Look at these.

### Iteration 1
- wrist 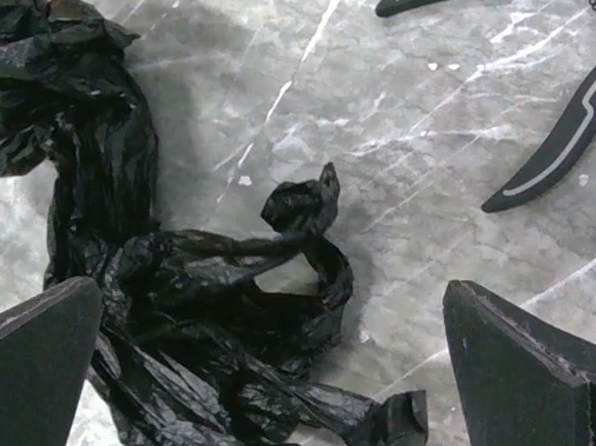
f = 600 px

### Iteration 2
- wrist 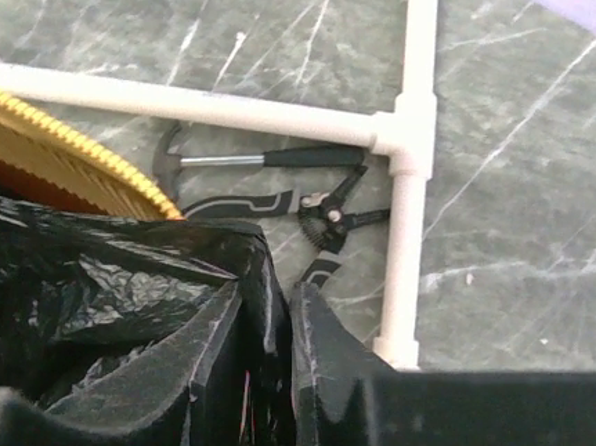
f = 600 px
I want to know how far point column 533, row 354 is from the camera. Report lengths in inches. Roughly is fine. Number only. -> 19
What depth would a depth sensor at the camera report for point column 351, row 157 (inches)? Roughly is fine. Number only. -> 19
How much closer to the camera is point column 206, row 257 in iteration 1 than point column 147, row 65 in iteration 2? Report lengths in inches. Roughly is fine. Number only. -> 8
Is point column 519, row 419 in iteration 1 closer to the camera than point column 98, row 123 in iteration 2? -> Yes
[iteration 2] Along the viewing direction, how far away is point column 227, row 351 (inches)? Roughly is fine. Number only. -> 4
